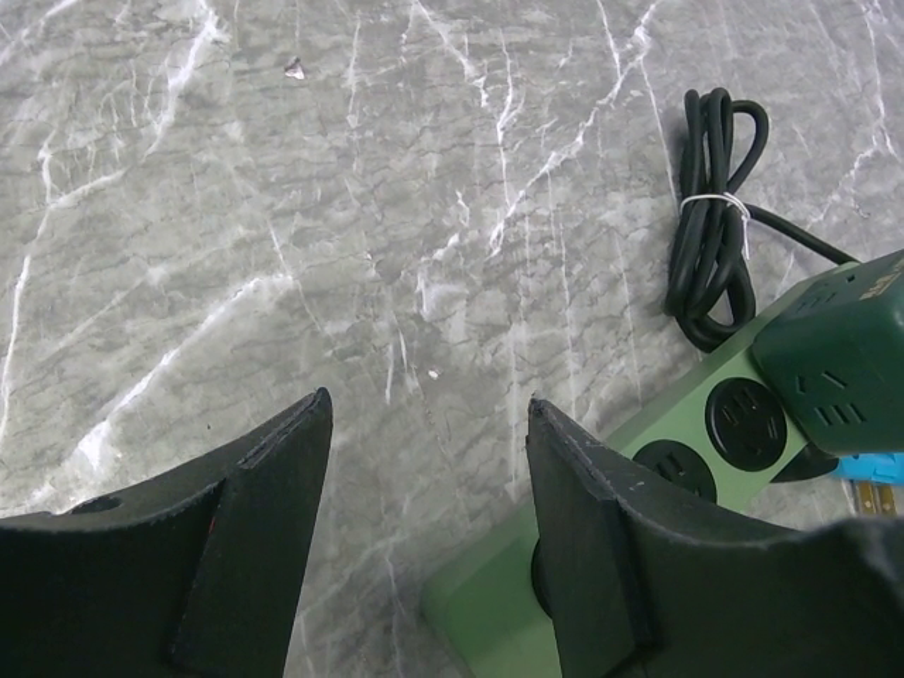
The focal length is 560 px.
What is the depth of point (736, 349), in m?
0.23
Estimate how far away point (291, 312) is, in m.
0.22
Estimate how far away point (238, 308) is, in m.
0.21
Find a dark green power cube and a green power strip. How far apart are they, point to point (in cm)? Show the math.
Dark green power cube: at (829, 353), depth: about 18.4 cm
Green power strip: at (482, 608), depth: about 17.0 cm
Offset across the image: about 14.2 cm
Depth offset = 18.4 - 17.0 = 1.4 cm
Straight-line distance = sqrt(offset across the image^2 + depth offset^2) = sqrt(14.2^2 + 1.4^2) = 14.3 cm
